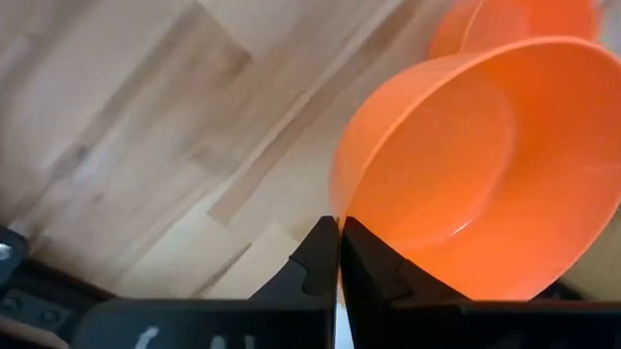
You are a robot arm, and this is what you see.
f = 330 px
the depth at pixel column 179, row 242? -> The depth is 22.4 cm.
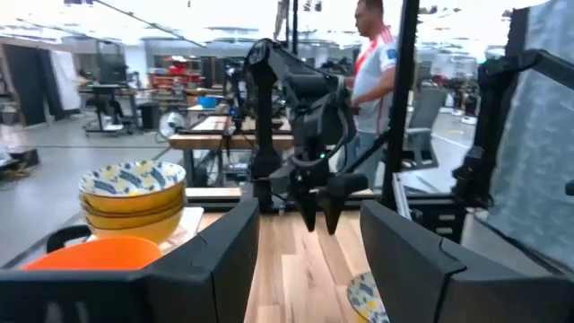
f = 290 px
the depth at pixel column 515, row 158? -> The depth is 212.5 cm.
